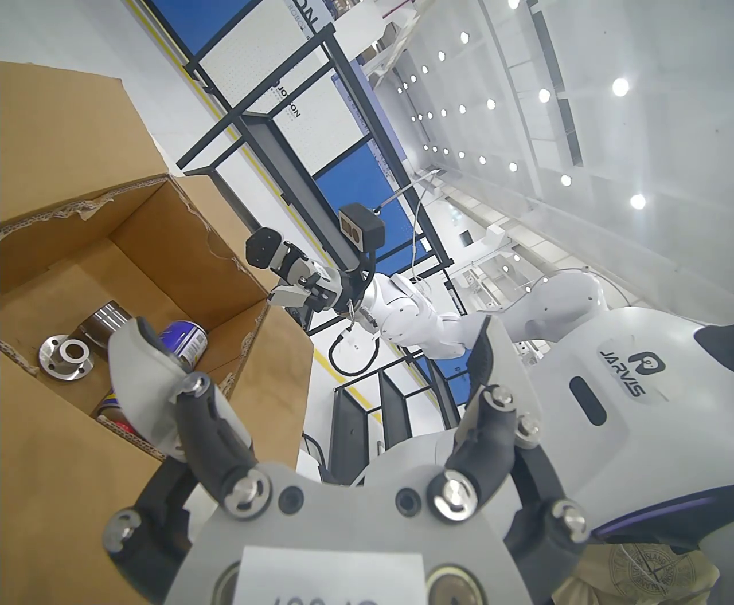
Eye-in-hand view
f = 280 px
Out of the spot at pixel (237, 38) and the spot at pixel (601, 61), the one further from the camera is the spot at pixel (601, 61).
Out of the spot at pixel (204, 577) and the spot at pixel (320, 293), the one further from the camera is the spot at pixel (320, 293).
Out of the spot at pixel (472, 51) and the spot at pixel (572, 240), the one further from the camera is the spot at pixel (572, 240).
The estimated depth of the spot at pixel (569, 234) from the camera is 4.76 meters.
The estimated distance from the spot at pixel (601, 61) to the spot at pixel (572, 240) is 2.71 meters.
